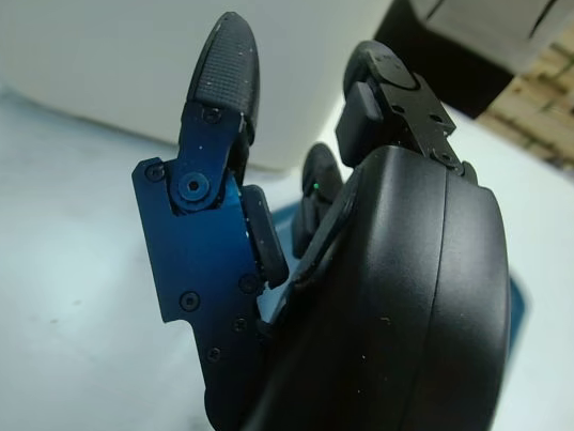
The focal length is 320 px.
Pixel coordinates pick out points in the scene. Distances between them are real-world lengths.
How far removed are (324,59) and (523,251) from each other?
275 mm

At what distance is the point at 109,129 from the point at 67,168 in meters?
0.049

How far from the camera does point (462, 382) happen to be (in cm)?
5.4

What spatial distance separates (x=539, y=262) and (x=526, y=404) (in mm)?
151

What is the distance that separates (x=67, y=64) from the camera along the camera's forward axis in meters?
0.214

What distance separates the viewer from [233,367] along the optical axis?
0.067 meters

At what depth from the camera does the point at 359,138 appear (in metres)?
0.097

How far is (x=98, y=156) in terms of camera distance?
9.17 inches

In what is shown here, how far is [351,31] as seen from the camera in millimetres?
184

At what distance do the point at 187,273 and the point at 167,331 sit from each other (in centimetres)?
12.9

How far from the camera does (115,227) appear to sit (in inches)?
8.08

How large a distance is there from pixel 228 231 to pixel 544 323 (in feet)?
1.037

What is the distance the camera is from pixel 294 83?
0.209 m

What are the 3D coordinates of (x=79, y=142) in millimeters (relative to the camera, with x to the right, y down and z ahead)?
(-153, -53, 235)

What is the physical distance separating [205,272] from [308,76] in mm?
170

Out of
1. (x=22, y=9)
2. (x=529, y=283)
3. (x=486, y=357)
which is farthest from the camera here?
(x=529, y=283)

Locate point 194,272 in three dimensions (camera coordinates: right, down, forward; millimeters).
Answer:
(-20, 12, 70)

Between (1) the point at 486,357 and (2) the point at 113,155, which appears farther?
(2) the point at 113,155

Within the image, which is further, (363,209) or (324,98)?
(324,98)

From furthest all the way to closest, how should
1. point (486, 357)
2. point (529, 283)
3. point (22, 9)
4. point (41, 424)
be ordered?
point (529, 283)
point (22, 9)
point (41, 424)
point (486, 357)

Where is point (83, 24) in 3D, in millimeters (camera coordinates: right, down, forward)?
(-124, -117, 195)

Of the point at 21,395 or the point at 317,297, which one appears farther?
the point at 21,395

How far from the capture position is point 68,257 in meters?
0.186
